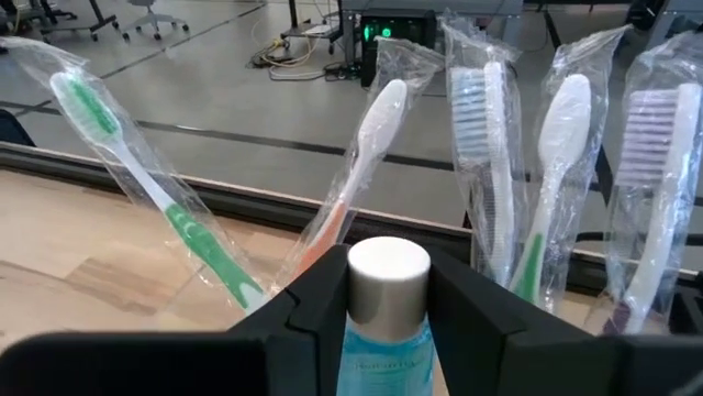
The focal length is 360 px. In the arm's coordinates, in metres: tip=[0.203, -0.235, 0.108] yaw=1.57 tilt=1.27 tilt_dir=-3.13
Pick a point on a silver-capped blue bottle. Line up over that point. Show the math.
Silver-capped blue bottle: pixel (383, 303)
Going straight down, the gripper lands at: (386, 260)
Gap right in the picture ≈ -0.002 m
Gap up in the picture ≈ -0.021 m
Picture right, in the arm's axes = (cos(yaw), sin(yaw)) = (cos(1.57), sin(1.57)) = (0.001, 1.000)
Picture up, in the arm's axes = (-sin(yaw), cos(yaw)) = (-1.000, 0.001)
Move = gap right × picture right + gap up × picture up = -0.002 × (0.001, 1.000) + (-0.021) × (-1.000, 0.001) = (0.021, -0.002) m
Target = tip + move = (0.203, -0.235) + (0.021, -0.002) = (0.224, -0.237) m
Distance to move = √(0.021² + (-0.002)²) = 0.021 m
Lined up before the move (within 0.02 m)? 0.021 ≥ 0.02, so no
